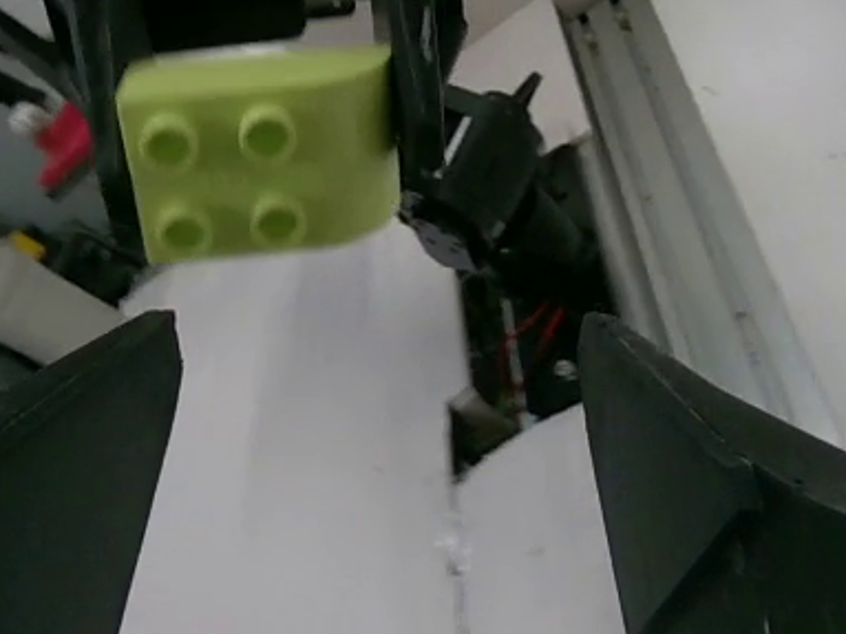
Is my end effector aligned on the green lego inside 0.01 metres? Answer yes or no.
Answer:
No.
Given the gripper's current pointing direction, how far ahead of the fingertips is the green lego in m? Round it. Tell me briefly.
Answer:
Looks like 0.02 metres.
